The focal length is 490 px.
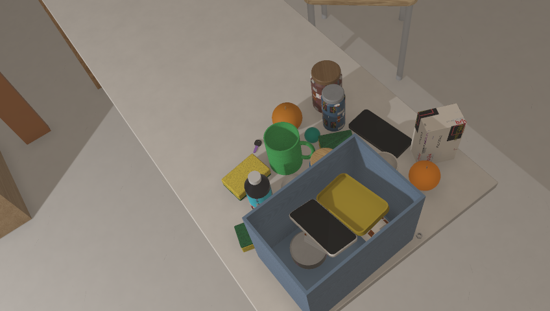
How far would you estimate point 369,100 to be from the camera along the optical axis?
1352mm

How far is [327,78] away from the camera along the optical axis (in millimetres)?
1235

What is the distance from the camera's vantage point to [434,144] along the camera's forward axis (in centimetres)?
114.5

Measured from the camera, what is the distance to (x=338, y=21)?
2449 mm

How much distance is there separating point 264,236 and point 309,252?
0.112m

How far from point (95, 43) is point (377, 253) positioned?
1.158 metres

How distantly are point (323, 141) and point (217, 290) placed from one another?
0.835m

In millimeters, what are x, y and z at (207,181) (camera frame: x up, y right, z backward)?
(-69, -177, -1277)

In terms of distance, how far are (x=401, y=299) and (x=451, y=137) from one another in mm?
792

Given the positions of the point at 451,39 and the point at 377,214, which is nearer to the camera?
the point at 377,214

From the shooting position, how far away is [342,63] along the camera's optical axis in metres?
1.434

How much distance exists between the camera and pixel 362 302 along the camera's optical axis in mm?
1714

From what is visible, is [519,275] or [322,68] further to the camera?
[519,275]

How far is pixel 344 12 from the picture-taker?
2.479m

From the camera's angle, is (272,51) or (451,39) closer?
(272,51)

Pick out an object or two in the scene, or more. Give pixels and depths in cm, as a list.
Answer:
- mug (284, 140): 127.5 cm
- sponge (241, 173): 124.3 cm
- bottle (257, 188): 112.5 cm
- phone (323, 227): 98.6 cm

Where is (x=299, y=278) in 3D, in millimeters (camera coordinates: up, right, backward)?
(-280, 55, -1108)

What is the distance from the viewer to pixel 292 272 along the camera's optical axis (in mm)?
1118
